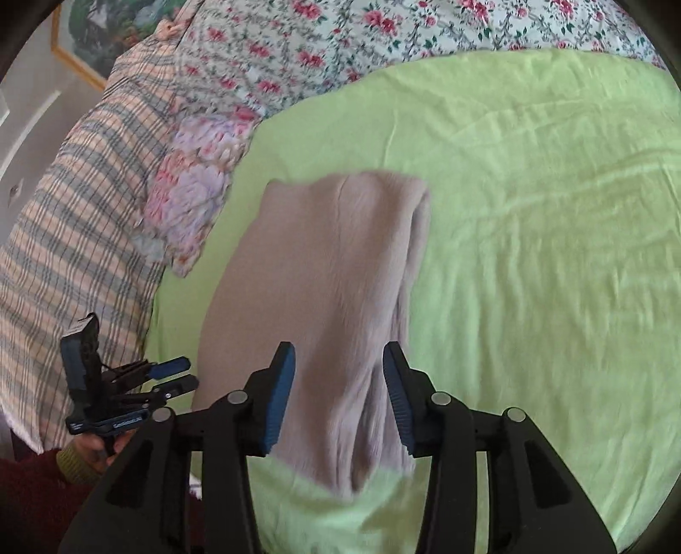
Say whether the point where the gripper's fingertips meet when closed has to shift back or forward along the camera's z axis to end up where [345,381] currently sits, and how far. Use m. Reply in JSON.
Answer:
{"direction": "forward", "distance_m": 0.035}

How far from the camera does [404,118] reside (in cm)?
29.0

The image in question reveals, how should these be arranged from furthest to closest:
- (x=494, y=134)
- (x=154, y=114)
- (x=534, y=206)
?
1. (x=154, y=114)
2. (x=494, y=134)
3. (x=534, y=206)

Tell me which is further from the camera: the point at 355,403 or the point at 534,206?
the point at 534,206

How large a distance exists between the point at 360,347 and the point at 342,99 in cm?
40.7

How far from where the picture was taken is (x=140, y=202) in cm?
52.4

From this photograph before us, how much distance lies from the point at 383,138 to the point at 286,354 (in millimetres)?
305

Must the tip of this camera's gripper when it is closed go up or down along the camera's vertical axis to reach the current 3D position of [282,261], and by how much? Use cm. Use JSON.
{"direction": "up", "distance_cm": 5.6}

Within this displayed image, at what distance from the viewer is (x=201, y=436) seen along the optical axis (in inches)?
2.43

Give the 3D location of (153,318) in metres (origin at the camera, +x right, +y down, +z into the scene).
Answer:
(-0.441, 0.089, 0.503)

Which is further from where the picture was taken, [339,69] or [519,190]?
[339,69]

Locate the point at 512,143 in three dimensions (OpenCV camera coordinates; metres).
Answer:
(0.187, -0.149, 0.206)

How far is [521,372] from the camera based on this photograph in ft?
0.462

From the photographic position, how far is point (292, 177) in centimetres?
39.6

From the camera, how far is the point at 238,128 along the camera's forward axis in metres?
0.535

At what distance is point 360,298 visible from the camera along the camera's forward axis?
18.4 cm

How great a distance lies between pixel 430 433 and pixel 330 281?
0.495 feet

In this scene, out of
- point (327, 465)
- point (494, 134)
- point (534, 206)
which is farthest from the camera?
point (494, 134)

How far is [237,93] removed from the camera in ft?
1.495

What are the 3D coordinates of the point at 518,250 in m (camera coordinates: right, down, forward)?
(0.152, -0.026, 0.183)

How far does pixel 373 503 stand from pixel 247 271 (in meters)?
0.254

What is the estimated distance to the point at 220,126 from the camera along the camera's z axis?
0.524 metres

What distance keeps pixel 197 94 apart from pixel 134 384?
0.659 meters

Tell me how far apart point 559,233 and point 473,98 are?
20.1 cm

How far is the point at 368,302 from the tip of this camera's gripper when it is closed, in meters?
0.059

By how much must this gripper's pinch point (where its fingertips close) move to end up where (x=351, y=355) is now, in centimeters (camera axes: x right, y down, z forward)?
(0.7, 1.3, 4.0)

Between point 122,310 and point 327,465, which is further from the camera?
point 122,310
